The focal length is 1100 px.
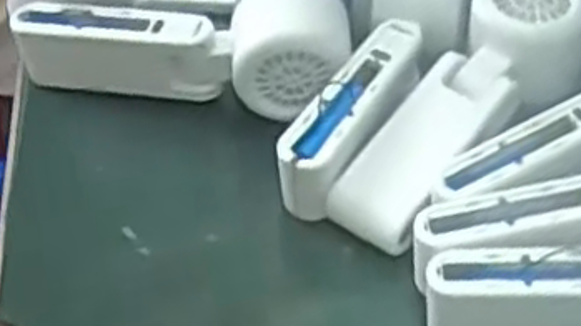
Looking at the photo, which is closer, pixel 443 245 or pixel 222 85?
pixel 443 245

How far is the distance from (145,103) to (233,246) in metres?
0.10

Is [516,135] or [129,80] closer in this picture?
[516,135]

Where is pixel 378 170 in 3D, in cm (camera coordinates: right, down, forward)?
(3.9, 0.3, 48.0)

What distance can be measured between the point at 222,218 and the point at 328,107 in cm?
6.9

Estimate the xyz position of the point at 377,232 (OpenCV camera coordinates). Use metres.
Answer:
(0.038, 0.030, 0.474)

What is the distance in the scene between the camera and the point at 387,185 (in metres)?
0.48

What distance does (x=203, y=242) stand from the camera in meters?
0.49

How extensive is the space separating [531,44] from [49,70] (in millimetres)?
239

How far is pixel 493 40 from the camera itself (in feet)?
1.69

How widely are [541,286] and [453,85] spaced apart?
126mm

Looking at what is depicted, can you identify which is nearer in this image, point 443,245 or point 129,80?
point 443,245

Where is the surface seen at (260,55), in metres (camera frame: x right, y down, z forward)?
(-0.014, -0.049, 0.502)

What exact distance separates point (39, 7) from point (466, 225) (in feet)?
0.80

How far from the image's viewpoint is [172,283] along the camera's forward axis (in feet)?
1.59

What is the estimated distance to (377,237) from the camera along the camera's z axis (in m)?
0.47

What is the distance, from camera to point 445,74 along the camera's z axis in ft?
1.66

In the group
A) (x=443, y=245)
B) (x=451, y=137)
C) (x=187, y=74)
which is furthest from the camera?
(x=187, y=74)

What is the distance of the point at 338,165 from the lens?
477 mm

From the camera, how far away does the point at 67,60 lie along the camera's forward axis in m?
0.54

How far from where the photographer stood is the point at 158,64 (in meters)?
0.53

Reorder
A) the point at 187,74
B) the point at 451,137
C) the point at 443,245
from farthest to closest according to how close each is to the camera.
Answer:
the point at 187,74, the point at 451,137, the point at 443,245

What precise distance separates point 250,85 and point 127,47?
0.06 meters
